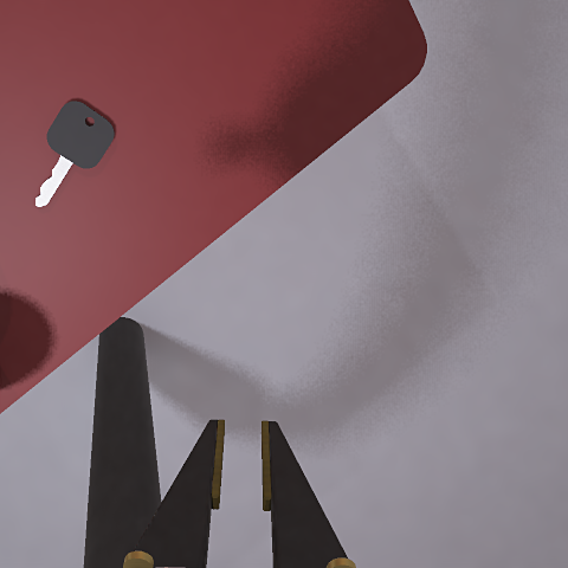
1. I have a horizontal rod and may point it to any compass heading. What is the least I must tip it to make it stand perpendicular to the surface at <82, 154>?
90 degrees
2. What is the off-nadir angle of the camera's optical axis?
29 degrees
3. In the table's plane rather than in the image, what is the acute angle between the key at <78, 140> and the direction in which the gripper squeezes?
54 degrees
